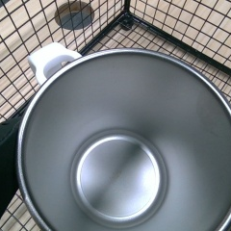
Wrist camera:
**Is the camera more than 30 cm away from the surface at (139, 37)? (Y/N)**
N

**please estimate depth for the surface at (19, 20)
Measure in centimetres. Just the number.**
25.1

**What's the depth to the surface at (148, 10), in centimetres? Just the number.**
26.6

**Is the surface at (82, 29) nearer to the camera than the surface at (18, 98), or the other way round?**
surface at (18, 98)

